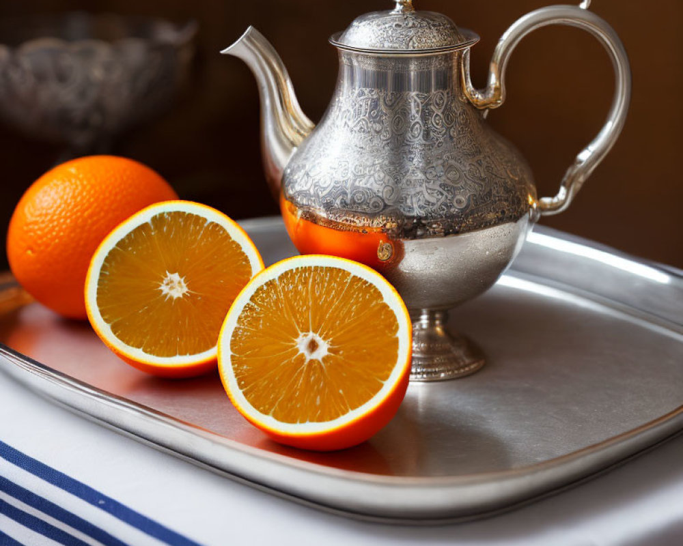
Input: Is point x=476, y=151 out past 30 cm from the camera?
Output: Yes
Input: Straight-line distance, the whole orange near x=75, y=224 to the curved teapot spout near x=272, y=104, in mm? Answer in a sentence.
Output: The actual distance between the whole orange near x=75, y=224 and the curved teapot spout near x=272, y=104 is close to 104 mm.
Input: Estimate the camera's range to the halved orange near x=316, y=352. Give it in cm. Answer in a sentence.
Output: The z-distance from the camera to the halved orange near x=316, y=352 is 49.8 cm.
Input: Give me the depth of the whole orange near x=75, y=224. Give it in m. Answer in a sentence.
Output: The z-distance from the camera to the whole orange near x=75, y=224 is 0.582 m.
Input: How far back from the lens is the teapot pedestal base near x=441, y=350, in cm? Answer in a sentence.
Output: The teapot pedestal base near x=441, y=350 appears at a camera distance of 57.1 cm.
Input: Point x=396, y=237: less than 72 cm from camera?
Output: Yes
